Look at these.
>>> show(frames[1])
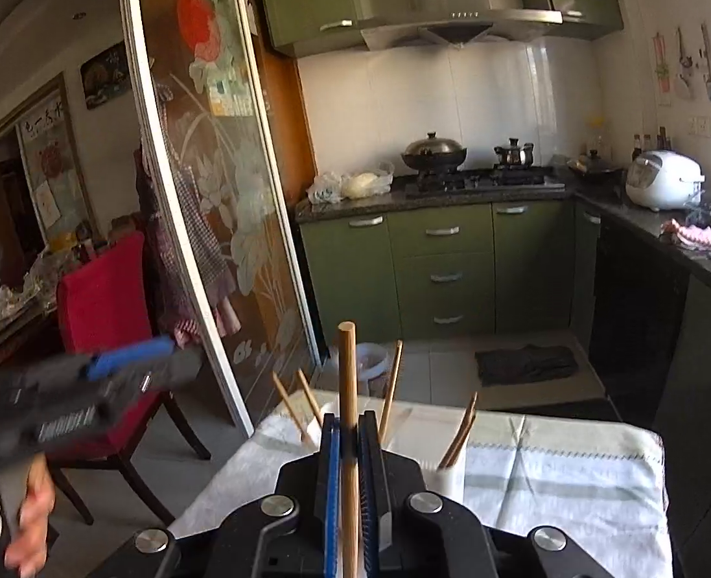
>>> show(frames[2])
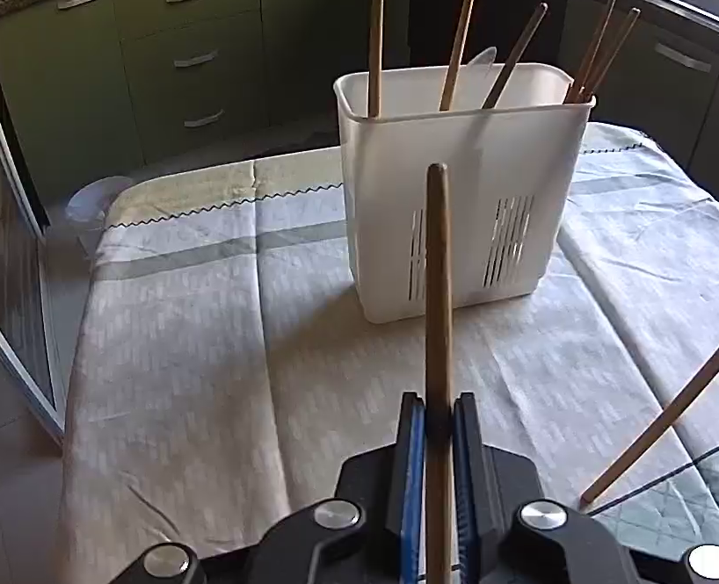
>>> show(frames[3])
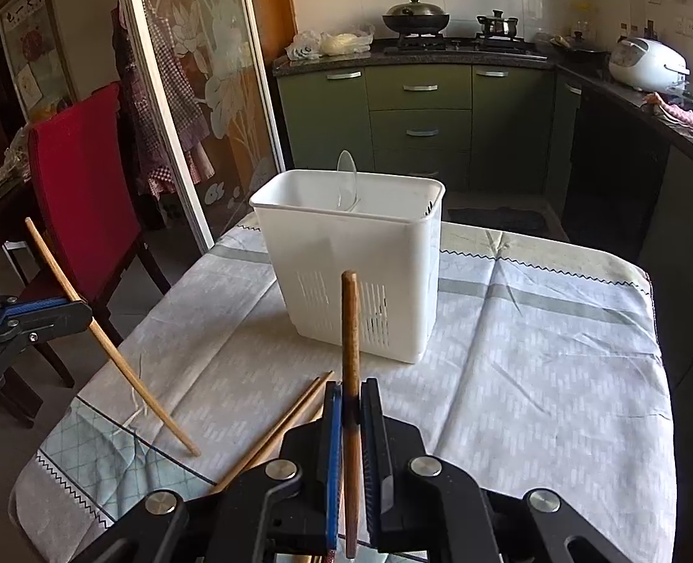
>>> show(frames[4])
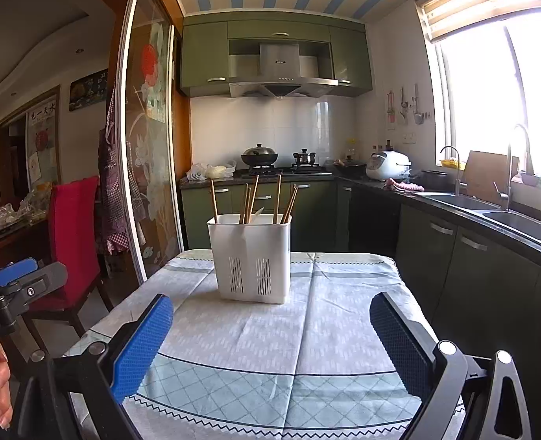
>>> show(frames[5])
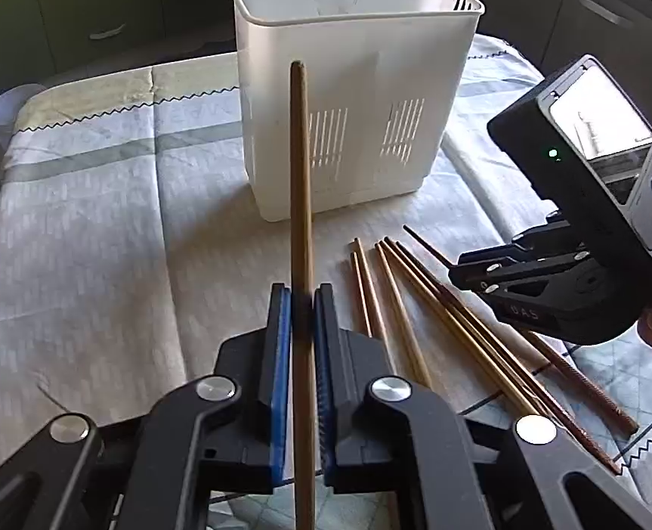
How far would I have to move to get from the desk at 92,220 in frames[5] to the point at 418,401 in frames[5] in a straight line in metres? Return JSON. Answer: {"result_m": 0.31}
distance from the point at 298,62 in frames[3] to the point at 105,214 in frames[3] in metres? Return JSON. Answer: {"result_m": 1.12}
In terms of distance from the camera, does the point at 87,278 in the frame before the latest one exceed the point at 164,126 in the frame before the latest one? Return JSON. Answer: {"result": false}
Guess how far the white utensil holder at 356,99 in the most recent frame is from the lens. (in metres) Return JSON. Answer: {"result_m": 0.26}
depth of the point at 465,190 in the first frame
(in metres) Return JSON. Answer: {"result_m": 1.72}
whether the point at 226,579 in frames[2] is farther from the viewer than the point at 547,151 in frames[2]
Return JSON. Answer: {"result": false}
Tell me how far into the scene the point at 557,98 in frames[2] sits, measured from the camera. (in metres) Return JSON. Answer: {"result_m": 0.31}
